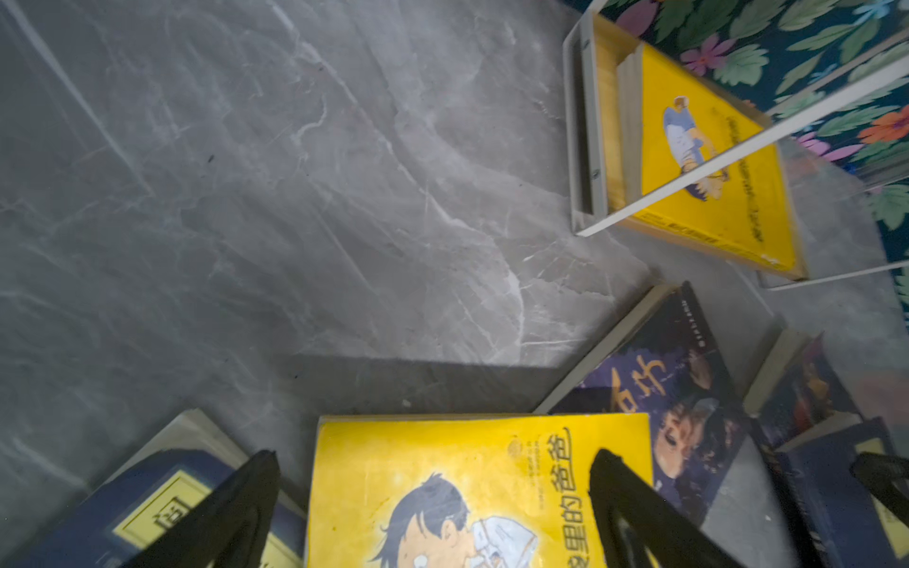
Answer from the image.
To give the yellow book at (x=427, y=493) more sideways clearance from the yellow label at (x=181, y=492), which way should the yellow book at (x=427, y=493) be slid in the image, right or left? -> Right
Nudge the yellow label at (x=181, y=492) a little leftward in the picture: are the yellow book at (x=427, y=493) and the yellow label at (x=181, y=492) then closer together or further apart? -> Further apart
